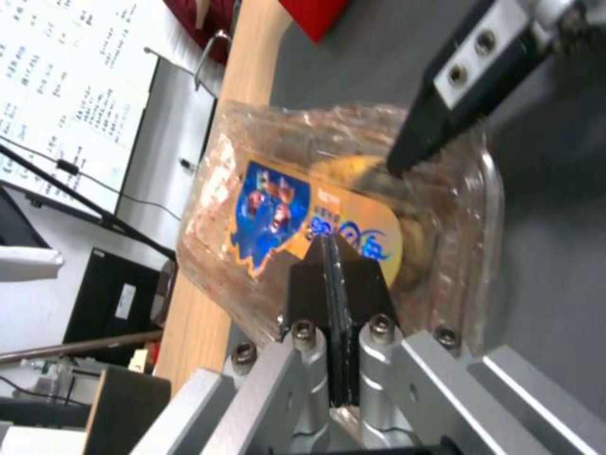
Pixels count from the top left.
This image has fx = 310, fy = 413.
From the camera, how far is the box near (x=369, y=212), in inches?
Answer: It's about 6.0 inches away.
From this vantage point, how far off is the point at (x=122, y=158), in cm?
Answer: Looks like 209.8 centimeters.
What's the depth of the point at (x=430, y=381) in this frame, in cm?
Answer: It's 7.0 centimeters away.
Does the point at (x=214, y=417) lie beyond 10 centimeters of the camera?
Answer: No
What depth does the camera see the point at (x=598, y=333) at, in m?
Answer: Close to 0.088 meters.
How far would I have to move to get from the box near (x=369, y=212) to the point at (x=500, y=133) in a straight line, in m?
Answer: My estimate is 0.060 meters.
